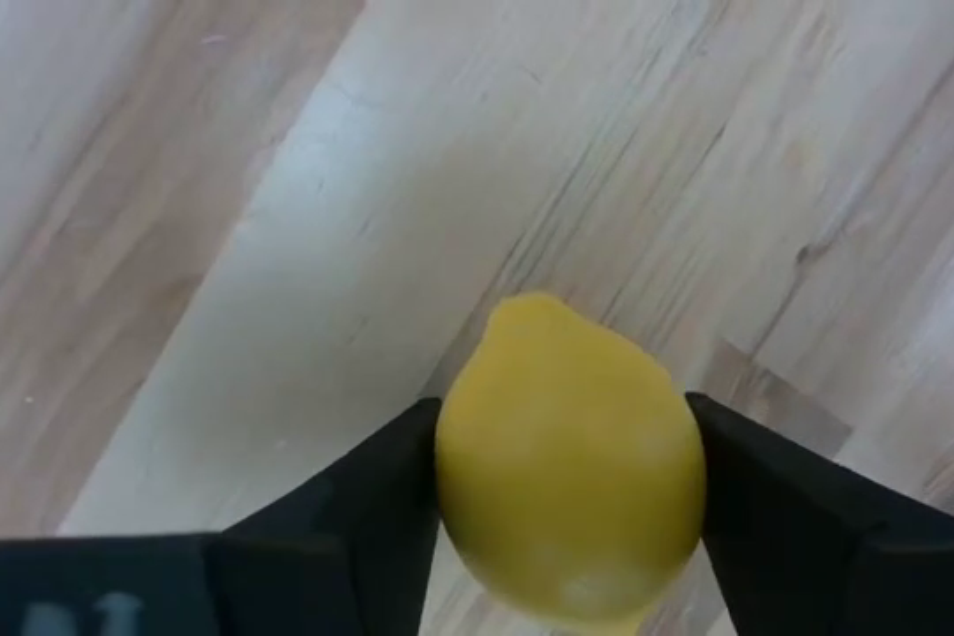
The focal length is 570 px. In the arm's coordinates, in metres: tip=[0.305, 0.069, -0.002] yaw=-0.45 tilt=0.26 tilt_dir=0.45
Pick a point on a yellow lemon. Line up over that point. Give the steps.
Yellow lemon: at (567, 463)
Spot straight below the gripper: (559, 423)
Error right in the picture ≈ -0.006 m
Error up in the picture ≈ 0.004 m
Picture right, in the arm's axes = (cos(yaw), sin(yaw)) = (cos(-0.45), sin(-0.45)) = (0.900, -0.435)
Picture up, in the arm's axes = (-sin(yaw), cos(yaw)) = (0.435, 0.900)
Move = error right · picture right + error up · picture up = -0.006 · (0.900, -0.435) + 0.004 · (0.435, 0.900) = (-0.004, 0.006) m
Goal = tip + move = (0.305, 0.069) + (-0.004, 0.006) = (0.301, 0.075) m
Length of the move = √((-0.004)² + 0.006²) = 0.007 m
Lined up already (within 0.02 m)? 0.007 < 0.02, so yes
